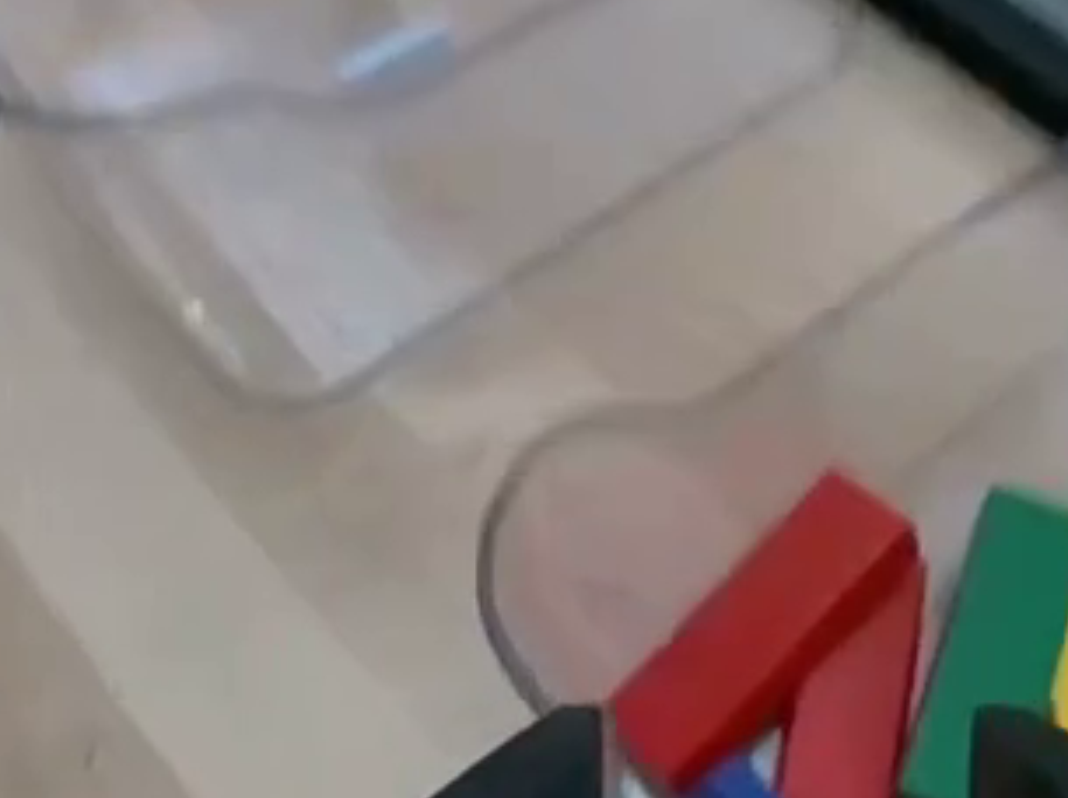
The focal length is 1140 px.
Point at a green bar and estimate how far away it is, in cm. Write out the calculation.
Location: (1027, 544)
Edge pixels: (940, 641), (1051, 673)
Apparent span = √((1051 − 940)² + (673 − 641)²) = 116 px
Physical span ≈ 2.4 cm
Depth = focal length × physical span ÷ apparent span = 1140 × 2.4 ÷ 116 = 23.6 cm
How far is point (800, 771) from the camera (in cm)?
23.7
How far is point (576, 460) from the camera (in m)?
0.293
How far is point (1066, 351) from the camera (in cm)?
31.1
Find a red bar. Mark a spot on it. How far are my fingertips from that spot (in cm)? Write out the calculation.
Where the fingertips would meet: at (794, 748), depth ≈ 10.9 cm
Red bar: at (709, 691), depth ≈ 23.9 cm
Forward = object depth − fingertip depth = 23.9 − 10.9 = 13.0 cm
Right of the fingertips ≈ -0.5 cm
Down from the fingertips ≈ 1.0 cm
Distance = √(forward² + right² + down²) = √(13.0² + (-0.5)² + 1.0²) = 13.0 cm
